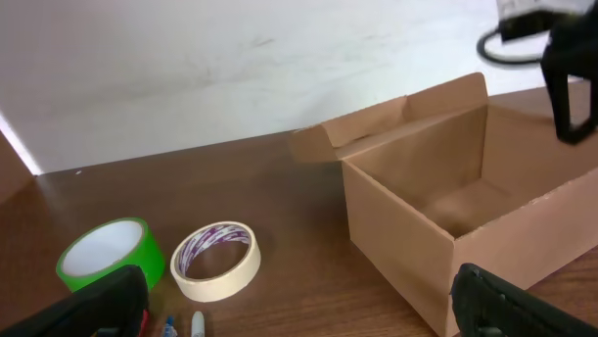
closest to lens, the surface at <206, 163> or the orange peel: Orange peel not visible.
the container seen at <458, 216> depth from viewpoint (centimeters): 35
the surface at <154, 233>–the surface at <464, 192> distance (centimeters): 39
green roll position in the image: <106, 255>
